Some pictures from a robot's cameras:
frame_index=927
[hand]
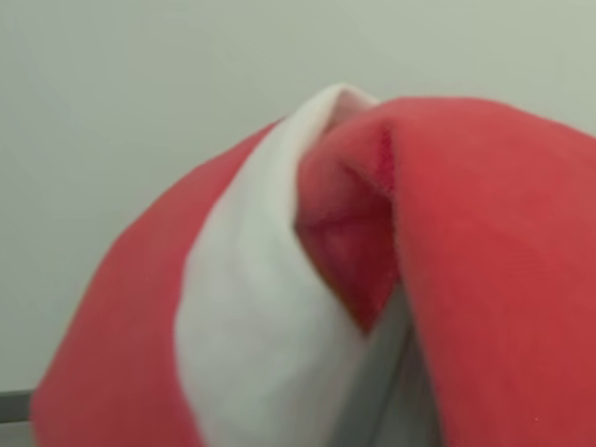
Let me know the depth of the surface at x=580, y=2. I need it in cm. 72.8 cm
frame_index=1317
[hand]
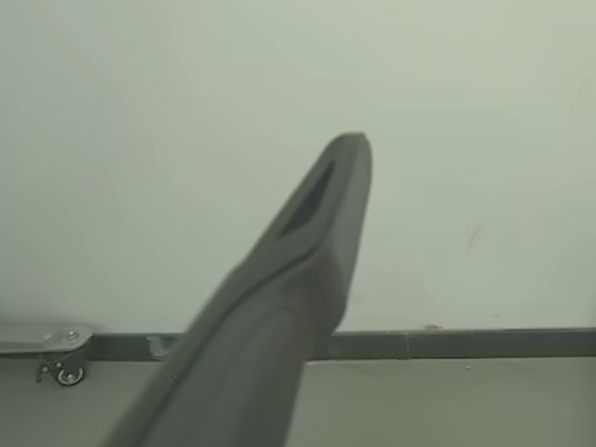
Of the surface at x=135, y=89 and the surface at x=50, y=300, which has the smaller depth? the surface at x=135, y=89
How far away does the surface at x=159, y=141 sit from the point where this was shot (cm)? 88.5 cm
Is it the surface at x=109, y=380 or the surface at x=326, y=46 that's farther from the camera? the surface at x=109, y=380
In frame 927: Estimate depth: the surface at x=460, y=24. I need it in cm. 74.4 cm
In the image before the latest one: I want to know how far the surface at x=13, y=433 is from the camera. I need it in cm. 93.0 cm
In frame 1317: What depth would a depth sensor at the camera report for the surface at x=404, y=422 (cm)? 85.3 cm
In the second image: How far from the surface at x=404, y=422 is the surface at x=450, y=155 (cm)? 35.3 cm
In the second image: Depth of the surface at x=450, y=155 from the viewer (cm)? 76.3 cm
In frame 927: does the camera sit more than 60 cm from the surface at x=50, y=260 yes
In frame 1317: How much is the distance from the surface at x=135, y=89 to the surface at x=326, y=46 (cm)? 25.2 cm
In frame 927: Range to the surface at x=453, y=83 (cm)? 75.6 cm
